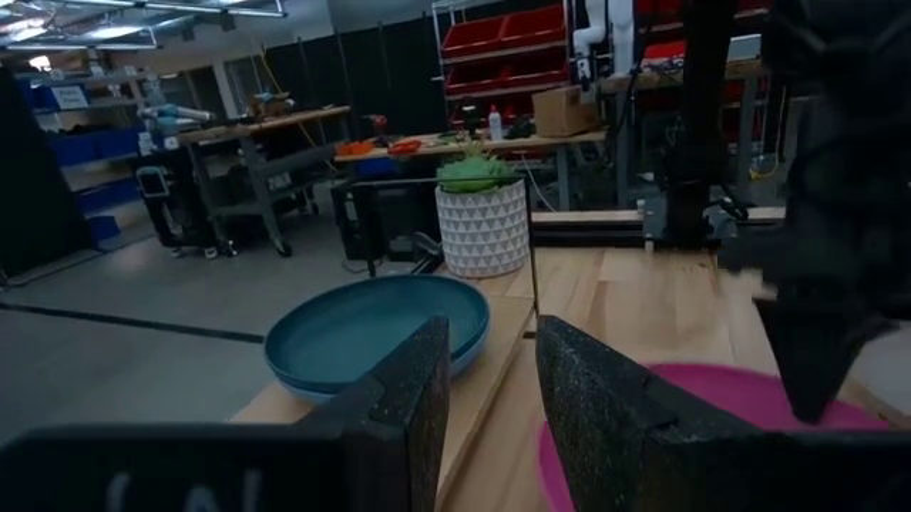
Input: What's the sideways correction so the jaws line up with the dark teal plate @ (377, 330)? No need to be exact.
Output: 0.09 m to the left
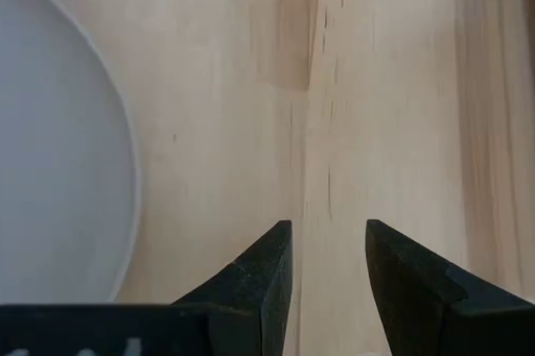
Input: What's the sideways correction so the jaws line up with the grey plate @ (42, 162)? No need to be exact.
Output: 0.11 m to the left
